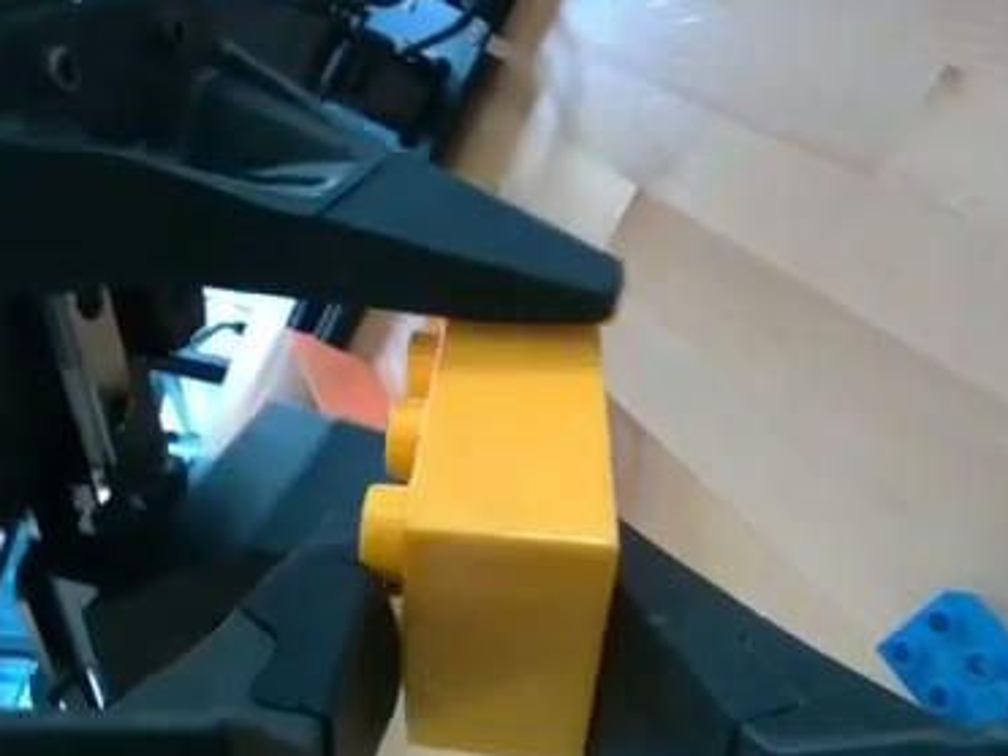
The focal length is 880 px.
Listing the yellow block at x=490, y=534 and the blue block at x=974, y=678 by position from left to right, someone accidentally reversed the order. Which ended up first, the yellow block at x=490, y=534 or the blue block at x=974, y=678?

The blue block

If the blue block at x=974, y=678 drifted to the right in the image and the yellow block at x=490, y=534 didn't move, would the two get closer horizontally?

No

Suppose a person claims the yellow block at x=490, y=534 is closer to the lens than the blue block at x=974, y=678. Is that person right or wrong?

Right

